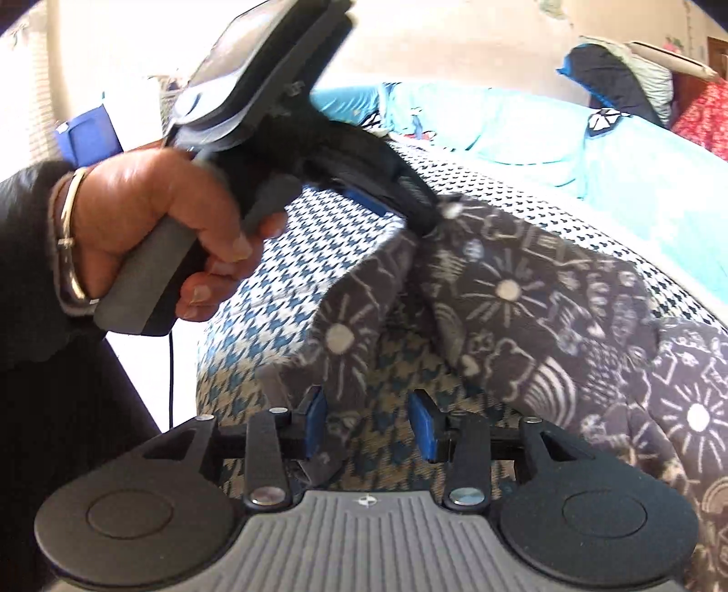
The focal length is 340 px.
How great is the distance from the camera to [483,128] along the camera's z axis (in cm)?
58.4

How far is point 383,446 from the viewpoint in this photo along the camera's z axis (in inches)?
7.06

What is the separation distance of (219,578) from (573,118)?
613 millimetres

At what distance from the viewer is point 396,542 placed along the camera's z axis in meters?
0.04

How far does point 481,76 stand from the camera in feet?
3.93

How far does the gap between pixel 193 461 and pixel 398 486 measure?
125mm

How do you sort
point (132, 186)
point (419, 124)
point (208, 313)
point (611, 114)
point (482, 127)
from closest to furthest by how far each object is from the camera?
point (132, 186) < point (208, 313) < point (611, 114) < point (482, 127) < point (419, 124)

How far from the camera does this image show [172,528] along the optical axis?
4.2 centimetres

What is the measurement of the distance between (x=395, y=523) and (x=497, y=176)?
603mm

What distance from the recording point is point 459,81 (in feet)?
3.97

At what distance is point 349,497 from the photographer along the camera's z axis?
57 mm

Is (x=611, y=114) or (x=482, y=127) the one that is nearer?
(x=611, y=114)

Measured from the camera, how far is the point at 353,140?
0.12m

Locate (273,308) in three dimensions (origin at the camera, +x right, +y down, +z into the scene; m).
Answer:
(-0.081, -0.007, 0.287)

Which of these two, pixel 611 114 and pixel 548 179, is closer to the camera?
pixel 611 114

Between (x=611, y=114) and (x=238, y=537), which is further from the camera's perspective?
(x=611, y=114)

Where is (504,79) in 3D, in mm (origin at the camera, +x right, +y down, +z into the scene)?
(646, -1104, 1206)

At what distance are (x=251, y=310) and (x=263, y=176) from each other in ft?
0.56

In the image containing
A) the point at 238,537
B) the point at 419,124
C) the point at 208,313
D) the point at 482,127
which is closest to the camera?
the point at 238,537

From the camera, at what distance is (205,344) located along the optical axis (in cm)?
26.9

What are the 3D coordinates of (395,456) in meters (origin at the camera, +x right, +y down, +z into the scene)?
(0.016, 0.076, 0.174)

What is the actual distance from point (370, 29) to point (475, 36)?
0.48 meters

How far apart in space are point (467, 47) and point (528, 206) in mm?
1258
